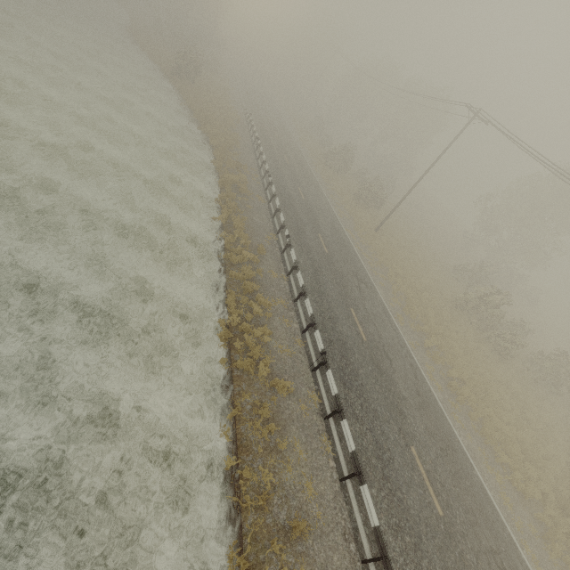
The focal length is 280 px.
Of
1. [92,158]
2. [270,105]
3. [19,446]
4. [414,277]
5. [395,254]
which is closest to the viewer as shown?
[19,446]

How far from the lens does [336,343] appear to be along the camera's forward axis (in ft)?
46.1

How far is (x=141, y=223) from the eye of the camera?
1476 cm

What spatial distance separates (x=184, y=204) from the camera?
1766 cm

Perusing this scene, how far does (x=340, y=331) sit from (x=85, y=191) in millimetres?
14922

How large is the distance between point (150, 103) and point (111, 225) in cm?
1896

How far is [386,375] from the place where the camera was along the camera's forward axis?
14.1m

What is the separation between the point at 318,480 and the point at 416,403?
6.87 m

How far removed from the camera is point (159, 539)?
7.16m

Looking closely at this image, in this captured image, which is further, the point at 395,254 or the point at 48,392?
the point at 395,254

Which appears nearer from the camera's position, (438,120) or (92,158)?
(92,158)

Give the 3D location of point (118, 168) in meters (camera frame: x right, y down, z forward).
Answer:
(-10.03, -6.98, 17.12)

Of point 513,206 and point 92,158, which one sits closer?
point 92,158

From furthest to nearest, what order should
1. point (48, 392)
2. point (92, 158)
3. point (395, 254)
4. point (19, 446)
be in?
point (395, 254), point (92, 158), point (48, 392), point (19, 446)

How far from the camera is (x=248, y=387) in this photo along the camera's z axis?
34.5ft

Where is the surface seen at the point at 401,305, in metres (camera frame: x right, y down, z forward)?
(8.40, 1.45, 20.61)

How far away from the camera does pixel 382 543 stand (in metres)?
8.09

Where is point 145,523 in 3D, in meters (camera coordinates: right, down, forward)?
(-3.54, 6.05, 7.23)

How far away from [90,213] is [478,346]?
26.6 m

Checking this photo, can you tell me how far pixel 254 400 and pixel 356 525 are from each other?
4.89m
